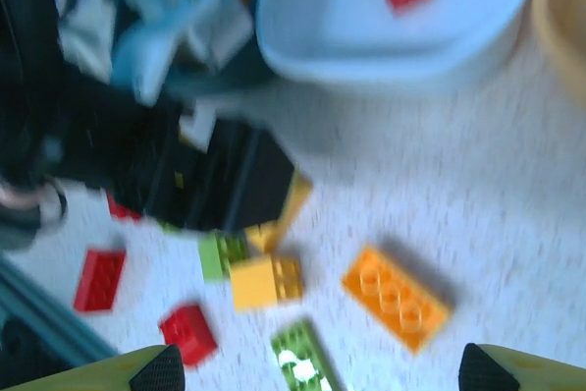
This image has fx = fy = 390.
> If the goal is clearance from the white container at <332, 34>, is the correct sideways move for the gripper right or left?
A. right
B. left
B
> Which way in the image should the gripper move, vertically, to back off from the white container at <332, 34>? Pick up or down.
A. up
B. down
B
